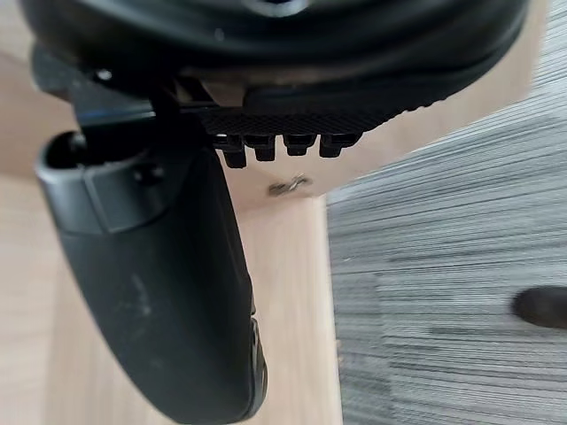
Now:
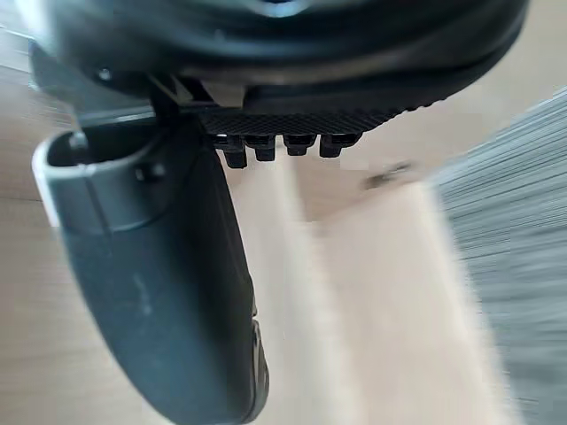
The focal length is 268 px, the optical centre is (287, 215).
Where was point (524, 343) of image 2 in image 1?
[385, 351]
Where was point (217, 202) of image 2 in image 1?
on the gripper
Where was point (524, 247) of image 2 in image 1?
[398, 266]
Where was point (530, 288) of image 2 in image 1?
[397, 302]
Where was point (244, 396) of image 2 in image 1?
on the gripper
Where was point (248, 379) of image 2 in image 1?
on the gripper
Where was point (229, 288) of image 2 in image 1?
on the gripper
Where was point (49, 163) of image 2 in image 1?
on the gripper
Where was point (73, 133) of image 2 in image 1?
on the gripper
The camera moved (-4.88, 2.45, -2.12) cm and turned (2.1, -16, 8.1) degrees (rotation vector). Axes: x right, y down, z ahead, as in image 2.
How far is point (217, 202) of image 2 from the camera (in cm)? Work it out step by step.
Match in image 1: it moves with the camera, so can't triangulate
Depth by eye ≈ 6.3 cm
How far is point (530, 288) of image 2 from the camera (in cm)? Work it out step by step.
Match in image 1: (397, 302)
Lens distortion: small
Corrected for the turn = (397, 302) rotated by (-2.1, 16, -8.1) degrees = (516, 305)
Shift in y = 305 - 288 = 17 px
Pixels from centre = 305 - 215 = 90 px
Depth = (focal length * move down - pixels from centre * move ahead) / shift = (268 * 2.45 - 90 * (-2.12)) / 17 = (656.6 - (-190.8)) / 17 = 847.4 / 17 = 49.8 cm
